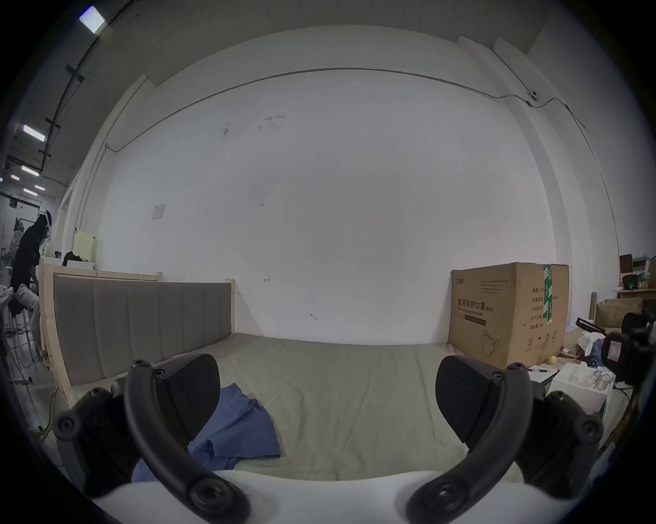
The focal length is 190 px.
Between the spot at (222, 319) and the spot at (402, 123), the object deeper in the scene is the spot at (402, 123).
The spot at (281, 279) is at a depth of 1.3m.
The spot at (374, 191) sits 1.3m from the camera.
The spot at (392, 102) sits 1.4m from the camera.
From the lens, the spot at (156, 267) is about 1.4m away.
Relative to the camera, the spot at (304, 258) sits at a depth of 1.3m.
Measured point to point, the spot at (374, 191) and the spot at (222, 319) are 1.3m apart.
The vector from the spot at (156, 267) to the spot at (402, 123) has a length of 2.6m.
